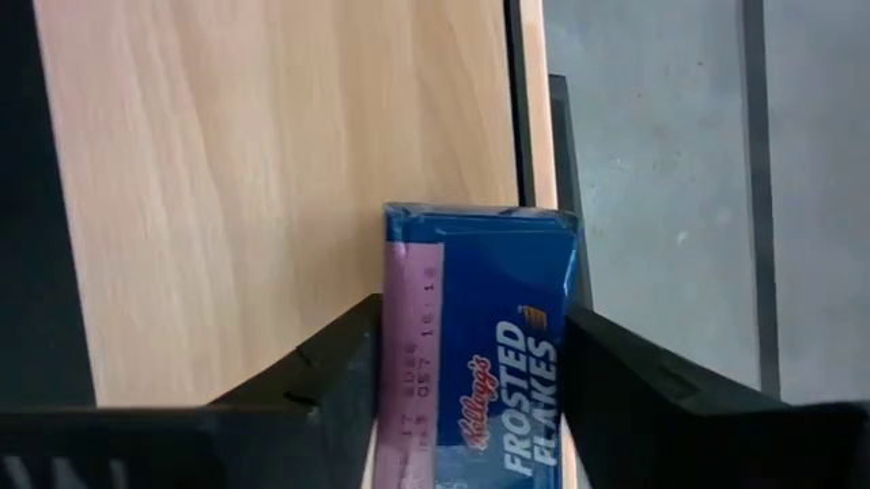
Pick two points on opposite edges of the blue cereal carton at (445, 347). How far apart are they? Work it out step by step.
Real size: about 3.4 cm
Edge pixels: (382, 345), (556, 352)
Size in pixels = sqrt((556 - 382)^2 + (352 - 345)^2) = 174 px
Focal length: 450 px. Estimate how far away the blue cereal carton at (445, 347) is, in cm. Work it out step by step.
Distance from the camera = focal length * real size / size in pixels = 450 * 3.4 / 174 = 8.8 cm
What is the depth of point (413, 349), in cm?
8.6
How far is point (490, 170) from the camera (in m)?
0.217
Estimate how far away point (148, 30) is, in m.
0.185
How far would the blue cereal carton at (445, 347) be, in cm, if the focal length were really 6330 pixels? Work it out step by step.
Distance from the camera = focal length * real size / size in pixels = 6330 * 3.4 / 174 = 123.7 cm
